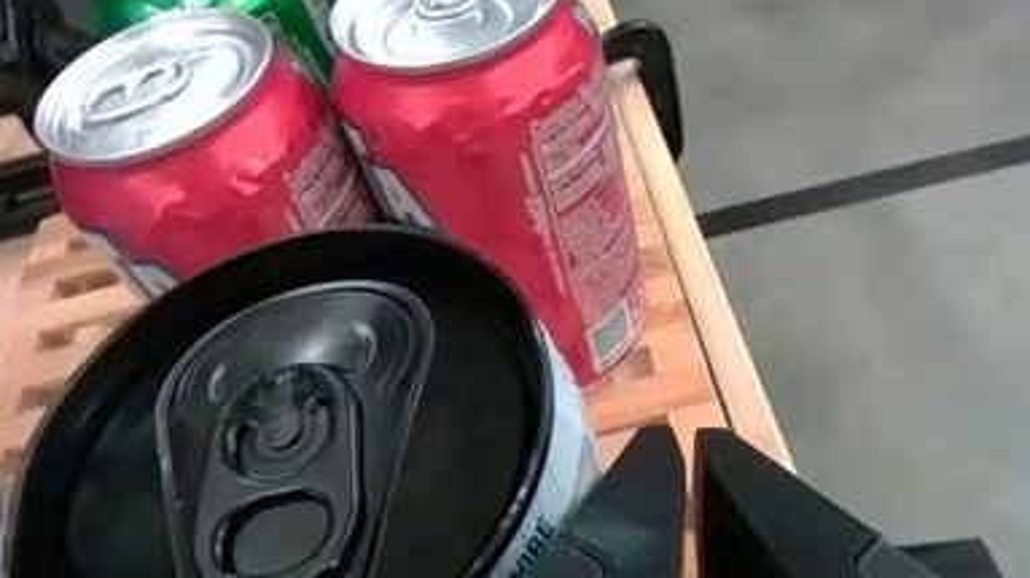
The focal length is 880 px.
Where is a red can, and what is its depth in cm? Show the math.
Pixel: (184, 125)
Edges: (56, 191), (323, 98)
Size in pixels = √((323 - 56)² + (191 - 98)²) = 283 px
True size ≈ 6.0 cm
Depth = focal length · true size / size in pixels = 880 · 6.0 / 283 = 18.7 cm
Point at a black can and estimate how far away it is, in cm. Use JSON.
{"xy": [321, 383], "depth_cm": 11.7}
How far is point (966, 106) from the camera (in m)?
1.848
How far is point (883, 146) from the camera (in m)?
1.810
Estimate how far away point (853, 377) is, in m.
1.468
